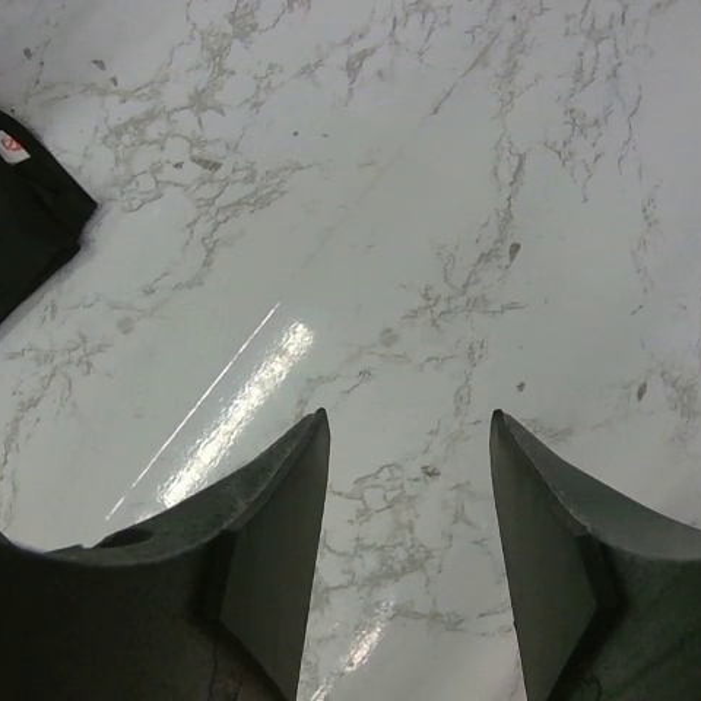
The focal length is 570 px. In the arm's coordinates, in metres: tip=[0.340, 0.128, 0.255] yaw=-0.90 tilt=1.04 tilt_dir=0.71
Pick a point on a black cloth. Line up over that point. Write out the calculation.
Black cloth: pixel (19, 215)
Going straight down, the gripper lands at: (433, 444)
Error right in the image ≈ -0.300 m
Error up in the image ≈ 0.165 m
Image right, in the arm's axes = (cos(yaw), sin(yaw)) = (cos(-0.90), sin(-0.90)) = (0.622, -0.783)
Image up, in the arm's axes = (-sin(yaw), cos(yaw)) = (0.783, 0.622)
Move = error right · image right + error up · image up = -0.300 · (0.622, -0.783) + 0.165 · (0.783, 0.622) = (-0.057, 0.338) m
Target = tip + move = (0.340, 0.128) + (-0.057, 0.338) = (0.283, 0.466) m
Distance to move = √((-0.057)² + 0.338²) = 0.343 m
Lined up before moving (within 0.02 m)? 0.343 ≥ 0.02, so no
